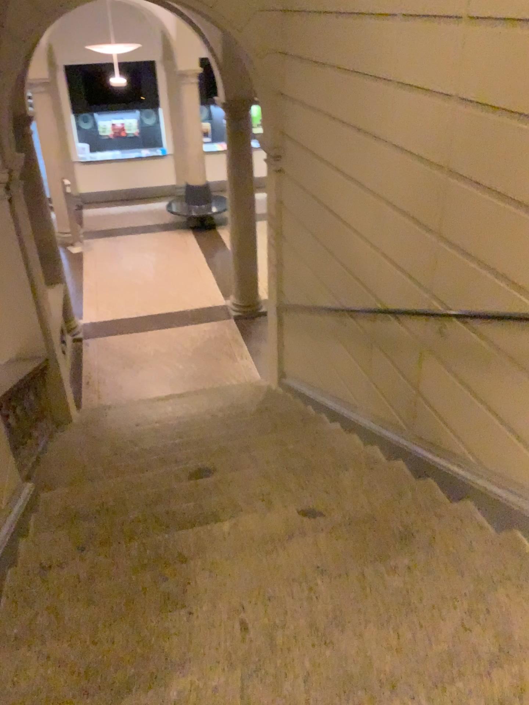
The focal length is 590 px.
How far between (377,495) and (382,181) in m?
1.71

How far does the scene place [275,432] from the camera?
4.56m

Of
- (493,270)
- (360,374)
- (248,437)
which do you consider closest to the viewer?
(493,270)

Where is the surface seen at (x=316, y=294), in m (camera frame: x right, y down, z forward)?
(0.43, -0.40, 4.69)

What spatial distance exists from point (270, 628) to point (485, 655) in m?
0.70

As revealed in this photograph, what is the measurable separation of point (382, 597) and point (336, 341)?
2.47m

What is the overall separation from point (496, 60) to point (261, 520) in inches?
88.8

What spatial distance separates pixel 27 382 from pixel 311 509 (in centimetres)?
278

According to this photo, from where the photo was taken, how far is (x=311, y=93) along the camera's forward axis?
163 inches

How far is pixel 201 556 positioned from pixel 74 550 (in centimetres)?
68

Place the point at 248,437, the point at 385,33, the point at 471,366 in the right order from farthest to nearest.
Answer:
the point at 248,437 > the point at 385,33 > the point at 471,366

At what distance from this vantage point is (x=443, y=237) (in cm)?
277

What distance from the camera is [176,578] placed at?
248 cm

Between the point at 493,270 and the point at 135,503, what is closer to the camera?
the point at 493,270

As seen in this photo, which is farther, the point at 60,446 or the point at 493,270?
the point at 60,446

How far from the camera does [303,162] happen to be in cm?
457

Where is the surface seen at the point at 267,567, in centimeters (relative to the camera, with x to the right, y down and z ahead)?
(2, 93, 247)

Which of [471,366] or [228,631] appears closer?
[228,631]

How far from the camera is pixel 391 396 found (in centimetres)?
365

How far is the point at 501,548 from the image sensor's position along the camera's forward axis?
2463mm

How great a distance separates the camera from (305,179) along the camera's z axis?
455cm

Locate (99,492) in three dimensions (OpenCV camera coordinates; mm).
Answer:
(-1011, 913, 3631)

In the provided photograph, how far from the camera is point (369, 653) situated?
6.15 feet
